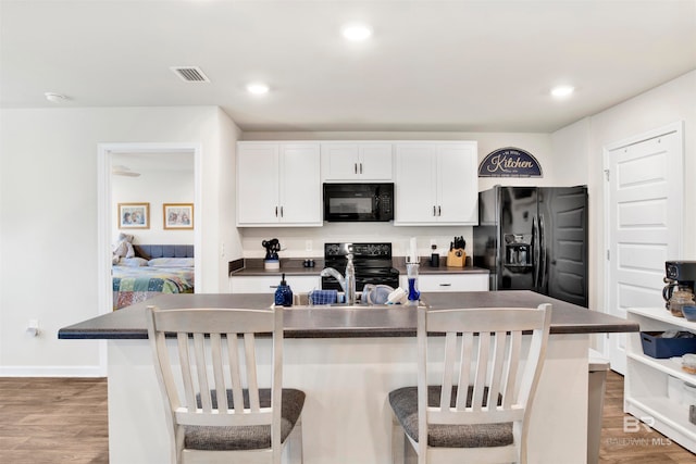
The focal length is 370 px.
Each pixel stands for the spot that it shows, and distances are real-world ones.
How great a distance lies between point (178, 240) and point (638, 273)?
671 centimetres

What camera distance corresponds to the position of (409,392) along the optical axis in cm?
148

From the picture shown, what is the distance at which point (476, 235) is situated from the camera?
423 cm

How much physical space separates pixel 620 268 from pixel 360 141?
273 cm

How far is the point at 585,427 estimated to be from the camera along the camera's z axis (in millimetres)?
1625

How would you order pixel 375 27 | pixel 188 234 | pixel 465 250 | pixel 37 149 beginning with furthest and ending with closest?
pixel 188 234, pixel 465 250, pixel 37 149, pixel 375 27

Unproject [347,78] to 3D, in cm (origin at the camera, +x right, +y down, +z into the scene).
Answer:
(0, -113, 272)

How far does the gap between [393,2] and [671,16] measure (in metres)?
1.49

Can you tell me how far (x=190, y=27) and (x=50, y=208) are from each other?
2.48 metres

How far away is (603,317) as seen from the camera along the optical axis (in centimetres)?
161

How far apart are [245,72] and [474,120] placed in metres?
2.34

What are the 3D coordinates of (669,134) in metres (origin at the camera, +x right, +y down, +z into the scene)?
(2.45, -0.75, 2.82)

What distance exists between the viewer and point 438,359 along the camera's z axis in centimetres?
161

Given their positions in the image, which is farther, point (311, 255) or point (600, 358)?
point (311, 255)

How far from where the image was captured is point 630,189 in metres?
3.22

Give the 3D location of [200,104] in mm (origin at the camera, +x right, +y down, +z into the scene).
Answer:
(-1307, -1129, 3287)

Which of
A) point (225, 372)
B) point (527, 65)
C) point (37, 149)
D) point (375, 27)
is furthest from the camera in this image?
point (37, 149)

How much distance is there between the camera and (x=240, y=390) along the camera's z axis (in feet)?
3.85

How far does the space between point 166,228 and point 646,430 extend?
23.1 feet

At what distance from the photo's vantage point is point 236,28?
2.05 m

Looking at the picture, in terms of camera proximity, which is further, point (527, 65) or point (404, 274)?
point (404, 274)

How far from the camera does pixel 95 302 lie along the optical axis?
11.1ft

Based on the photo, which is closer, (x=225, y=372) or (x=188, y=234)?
(x=225, y=372)
